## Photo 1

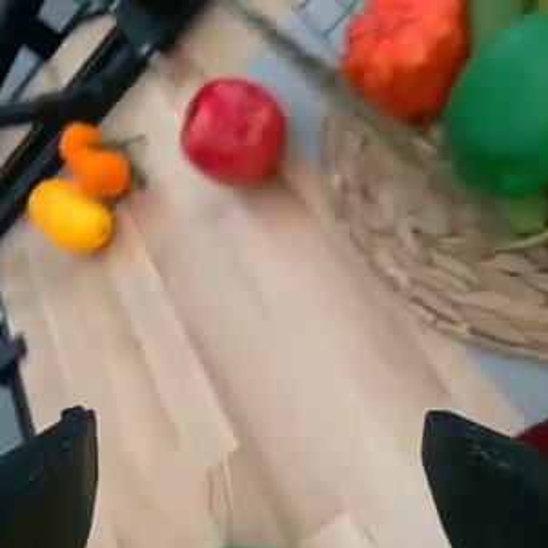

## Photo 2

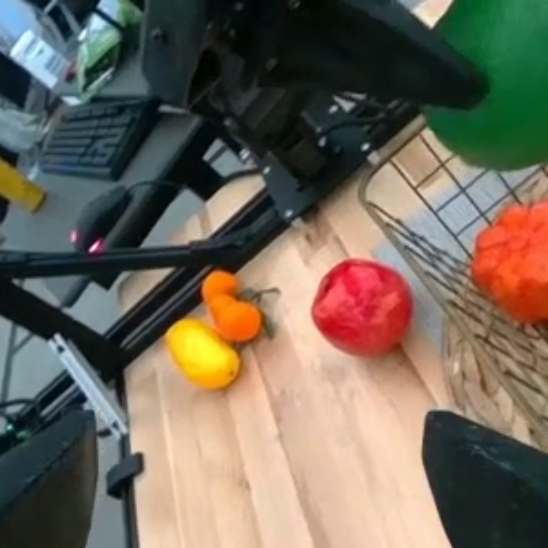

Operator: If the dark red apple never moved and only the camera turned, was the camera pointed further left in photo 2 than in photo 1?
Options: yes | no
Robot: yes
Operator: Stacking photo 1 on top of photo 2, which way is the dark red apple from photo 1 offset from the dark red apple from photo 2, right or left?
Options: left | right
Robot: left
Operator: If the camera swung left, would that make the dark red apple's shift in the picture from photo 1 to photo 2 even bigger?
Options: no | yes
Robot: yes
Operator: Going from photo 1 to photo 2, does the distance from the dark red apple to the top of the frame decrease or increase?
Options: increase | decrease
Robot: increase
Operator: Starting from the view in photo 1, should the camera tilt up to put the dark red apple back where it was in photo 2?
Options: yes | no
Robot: yes
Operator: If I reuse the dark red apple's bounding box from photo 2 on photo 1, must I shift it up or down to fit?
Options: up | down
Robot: up
